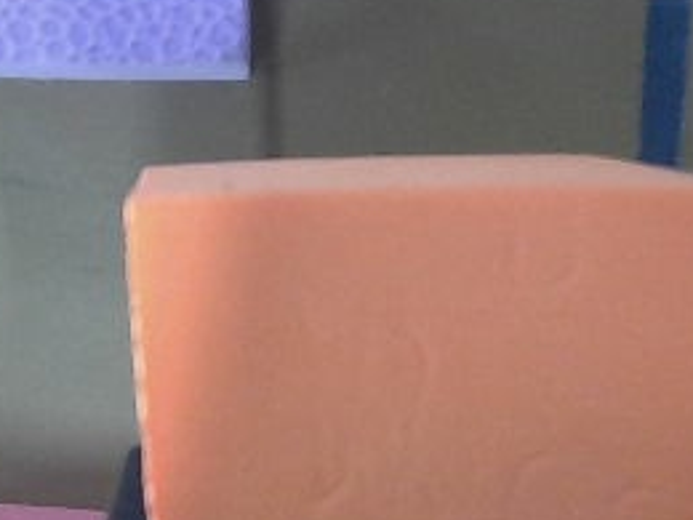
**Question:** The surface at (203, 22) and the surface at (257, 345): which of them is farther from the lens?
**Answer:** The surface at (203, 22).

**Question:** Please report the distance between the lens and the surface at (419, 6). Roughly is fine. Don't use digits.
**Answer:** Twenty-eight centimetres.

**Question:** Can you tell if the surface at (115, 22) is more than 50 centimetres away from the camera?
**Answer:** No.

**Question:** Depth reading at the surface at (238, 321)? Roughly is fine. Don't use digits.
**Answer:** Thirteen centimetres.

**Question:** depth from camera for the surface at (561, 500)
Roughly is fine. Don't use digits.
**Answer:** Thirteen centimetres.

**Question:** The surface at (283, 86) from the surface at (561, 500), distance? Roughly is fine. Don't use digits.
**Answer:** Sixteen centimetres.

